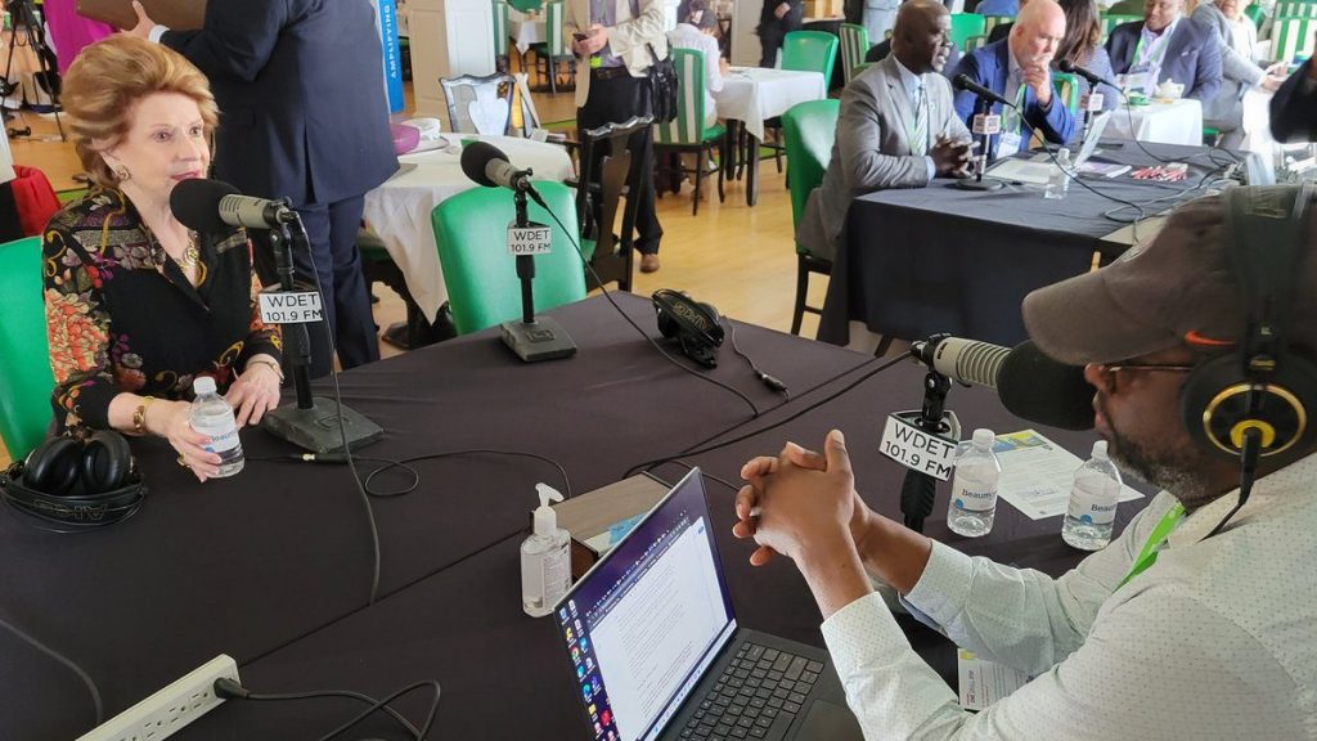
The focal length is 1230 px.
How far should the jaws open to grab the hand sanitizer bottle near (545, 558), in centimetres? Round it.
About 6 cm, judging by the image.
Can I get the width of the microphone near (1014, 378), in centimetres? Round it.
roughly 7 cm
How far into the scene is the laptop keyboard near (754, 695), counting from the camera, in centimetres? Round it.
Somewhere near 134 cm.
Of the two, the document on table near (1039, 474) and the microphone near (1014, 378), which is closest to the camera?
The microphone.
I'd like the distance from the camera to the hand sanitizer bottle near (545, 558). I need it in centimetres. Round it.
145 cm, roughly.
